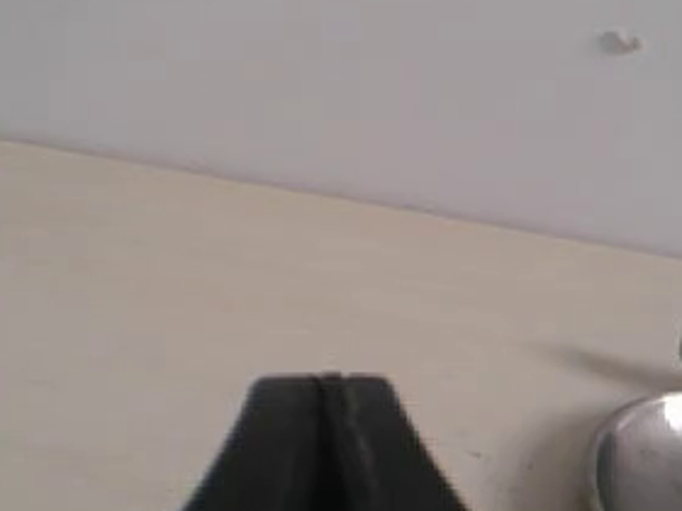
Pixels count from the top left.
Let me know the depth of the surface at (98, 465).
about 45.9 centimeters
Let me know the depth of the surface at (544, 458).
about 51.3 centimeters
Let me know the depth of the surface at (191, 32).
about 66.5 centimeters
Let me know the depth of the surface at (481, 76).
about 67.0 centimeters
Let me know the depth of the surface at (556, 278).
about 66.7 centimeters
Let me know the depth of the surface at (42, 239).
about 60.4 centimeters
